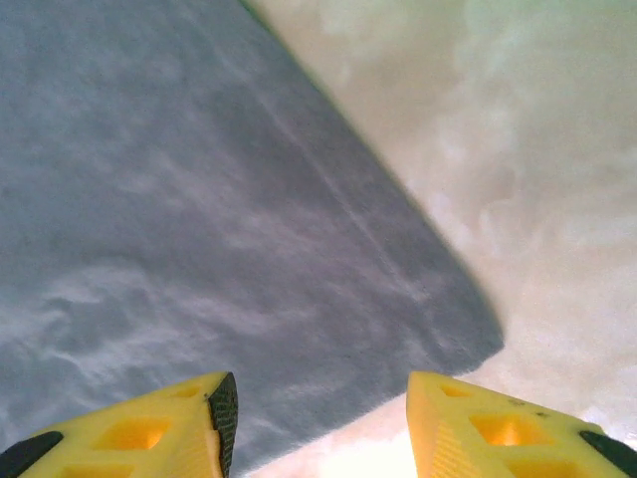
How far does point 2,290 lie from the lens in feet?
0.879

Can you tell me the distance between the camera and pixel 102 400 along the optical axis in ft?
0.779

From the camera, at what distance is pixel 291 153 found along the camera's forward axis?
0.164 meters

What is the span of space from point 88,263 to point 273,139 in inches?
5.58

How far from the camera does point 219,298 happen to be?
0.190 metres

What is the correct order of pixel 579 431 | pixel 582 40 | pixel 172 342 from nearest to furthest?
pixel 579 431, pixel 582 40, pixel 172 342

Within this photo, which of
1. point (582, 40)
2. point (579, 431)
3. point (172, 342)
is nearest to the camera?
point (579, 431)

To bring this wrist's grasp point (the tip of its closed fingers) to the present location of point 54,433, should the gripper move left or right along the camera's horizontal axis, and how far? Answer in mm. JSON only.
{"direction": "left", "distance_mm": 44}

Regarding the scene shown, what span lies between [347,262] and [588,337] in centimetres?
8.7

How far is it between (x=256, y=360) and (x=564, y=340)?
12.8cm

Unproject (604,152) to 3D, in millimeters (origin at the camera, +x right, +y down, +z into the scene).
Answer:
(89, -28, 120)

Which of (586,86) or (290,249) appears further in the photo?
(290,249)

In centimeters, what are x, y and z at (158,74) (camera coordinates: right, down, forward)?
(-7.7, -8.1, 18.7)

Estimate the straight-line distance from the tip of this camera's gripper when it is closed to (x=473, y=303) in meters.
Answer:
0.075

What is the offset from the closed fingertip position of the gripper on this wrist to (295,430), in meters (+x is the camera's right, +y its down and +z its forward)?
(-0.012, 0.052, 0.089)

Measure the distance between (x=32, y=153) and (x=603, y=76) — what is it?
0.934 ft

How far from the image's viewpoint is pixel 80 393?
247 millimetres

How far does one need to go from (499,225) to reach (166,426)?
0.118 m

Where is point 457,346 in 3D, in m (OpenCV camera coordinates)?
(0.052, 0.039, 0.146)

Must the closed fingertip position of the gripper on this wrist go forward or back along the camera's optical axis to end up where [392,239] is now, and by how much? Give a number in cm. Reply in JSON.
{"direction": "forward", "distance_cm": 5.8}

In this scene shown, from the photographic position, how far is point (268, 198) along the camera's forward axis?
0.562ft

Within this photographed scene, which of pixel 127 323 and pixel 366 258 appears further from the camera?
pixel 127 323

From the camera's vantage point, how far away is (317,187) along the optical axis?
0.529 feet

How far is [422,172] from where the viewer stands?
0.143m

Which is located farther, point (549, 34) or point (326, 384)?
point (326, 384)

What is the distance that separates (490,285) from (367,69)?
0.091 meters

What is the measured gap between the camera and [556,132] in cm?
12.4
